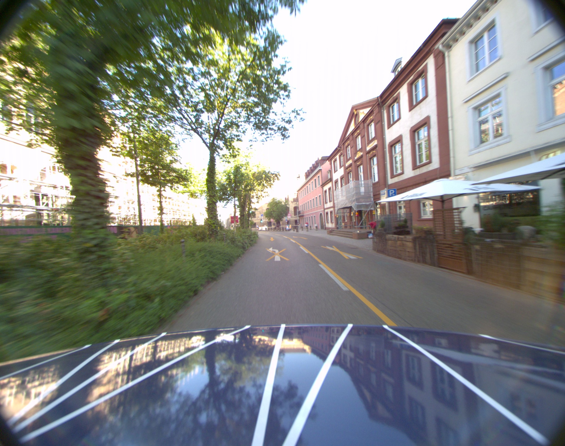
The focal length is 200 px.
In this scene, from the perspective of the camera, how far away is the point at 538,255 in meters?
4.46

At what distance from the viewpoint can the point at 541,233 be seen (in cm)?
348

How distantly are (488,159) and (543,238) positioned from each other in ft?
24.5

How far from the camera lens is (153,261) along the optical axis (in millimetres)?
6000

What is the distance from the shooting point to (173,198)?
40.6 meters

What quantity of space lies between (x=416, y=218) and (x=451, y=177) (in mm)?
3483

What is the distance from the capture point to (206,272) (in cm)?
538

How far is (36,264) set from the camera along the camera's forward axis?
190 inches

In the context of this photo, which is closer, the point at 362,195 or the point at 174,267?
the point at 174,267

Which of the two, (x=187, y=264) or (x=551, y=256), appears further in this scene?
(x=187, y=264)

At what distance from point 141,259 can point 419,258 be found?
9.59 m

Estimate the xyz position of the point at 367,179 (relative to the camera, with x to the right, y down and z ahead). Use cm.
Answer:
(788, -427, 1857)

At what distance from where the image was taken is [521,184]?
3.96m

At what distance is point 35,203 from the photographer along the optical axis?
16.8 metres

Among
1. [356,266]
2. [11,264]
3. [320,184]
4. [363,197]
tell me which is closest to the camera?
[11,264]

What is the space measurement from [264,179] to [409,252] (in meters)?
14.3

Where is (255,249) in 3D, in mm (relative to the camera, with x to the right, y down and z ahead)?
(-1933, 1631, 13648)

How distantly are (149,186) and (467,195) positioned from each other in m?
17.6

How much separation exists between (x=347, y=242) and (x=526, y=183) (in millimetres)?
11320

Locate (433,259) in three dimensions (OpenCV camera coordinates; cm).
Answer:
(477, 108, 630)

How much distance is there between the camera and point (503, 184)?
4.42 m

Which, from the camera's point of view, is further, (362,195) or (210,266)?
(362,195)

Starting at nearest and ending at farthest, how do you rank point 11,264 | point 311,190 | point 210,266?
1. point 11,264
2. point 210,266
3. point 311,190
